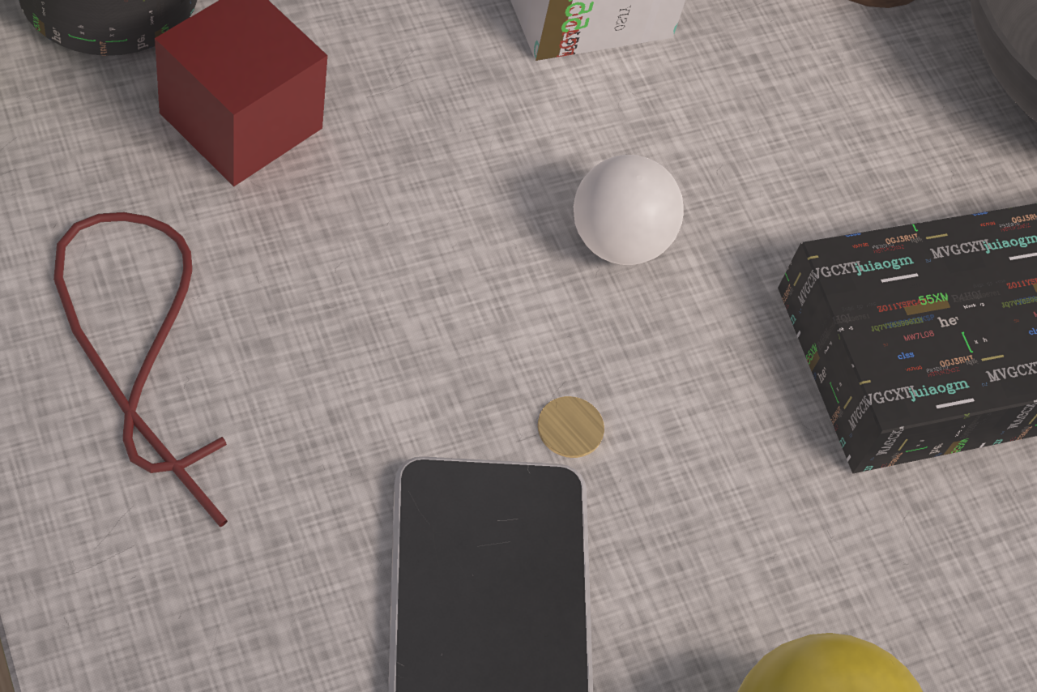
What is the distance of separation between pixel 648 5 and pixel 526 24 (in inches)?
2.07

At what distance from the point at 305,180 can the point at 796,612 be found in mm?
254

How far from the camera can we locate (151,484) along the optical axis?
0.612 m

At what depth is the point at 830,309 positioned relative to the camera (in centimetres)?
64.9

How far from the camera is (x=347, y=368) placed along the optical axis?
0.646 metres

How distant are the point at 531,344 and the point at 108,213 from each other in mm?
170

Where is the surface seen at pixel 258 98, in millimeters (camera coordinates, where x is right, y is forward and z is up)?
(-97, 646, 92)

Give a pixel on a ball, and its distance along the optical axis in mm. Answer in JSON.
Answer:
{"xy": [628, 209], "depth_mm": 653}

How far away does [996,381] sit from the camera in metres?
0.643

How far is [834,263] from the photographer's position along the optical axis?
25.95 inches

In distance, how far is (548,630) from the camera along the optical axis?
597 mm

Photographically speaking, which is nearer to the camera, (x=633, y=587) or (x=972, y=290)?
(x=633, y=587)

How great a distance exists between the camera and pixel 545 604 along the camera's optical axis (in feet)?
1.972

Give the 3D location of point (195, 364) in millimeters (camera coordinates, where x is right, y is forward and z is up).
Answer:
(-119, 638, -7)

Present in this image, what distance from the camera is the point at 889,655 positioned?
22.01 inches

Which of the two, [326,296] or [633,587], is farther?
[326,296]

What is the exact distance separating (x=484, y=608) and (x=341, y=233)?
0.545 feet
